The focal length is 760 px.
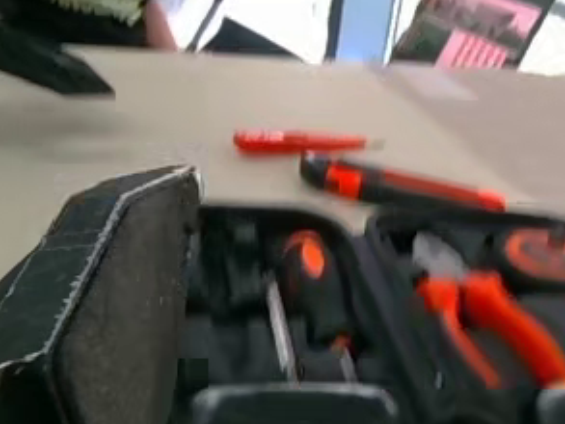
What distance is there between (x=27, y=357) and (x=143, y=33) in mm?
990

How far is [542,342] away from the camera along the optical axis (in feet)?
1.025

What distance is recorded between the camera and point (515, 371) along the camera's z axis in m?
0.308

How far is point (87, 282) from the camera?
0.068 metres

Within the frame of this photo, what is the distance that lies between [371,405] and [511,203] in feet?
1.578

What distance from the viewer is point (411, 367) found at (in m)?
0.291

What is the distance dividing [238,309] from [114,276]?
270 millimetres

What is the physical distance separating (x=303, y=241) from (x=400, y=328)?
0.078 metres

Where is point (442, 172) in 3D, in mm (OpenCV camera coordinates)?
(117, -29, 542)

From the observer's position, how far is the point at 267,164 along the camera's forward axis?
51.7 centimetres

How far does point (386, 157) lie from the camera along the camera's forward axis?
558 mm

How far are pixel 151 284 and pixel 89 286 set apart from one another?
1.8 cm

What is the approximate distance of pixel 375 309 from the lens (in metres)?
0.326

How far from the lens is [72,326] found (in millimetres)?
64

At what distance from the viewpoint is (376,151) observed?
22.22 inches

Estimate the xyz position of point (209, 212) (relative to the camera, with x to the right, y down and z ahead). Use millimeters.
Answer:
(-35, 0, 391)

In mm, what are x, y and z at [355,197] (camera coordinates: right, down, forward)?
(48, -10, 484)
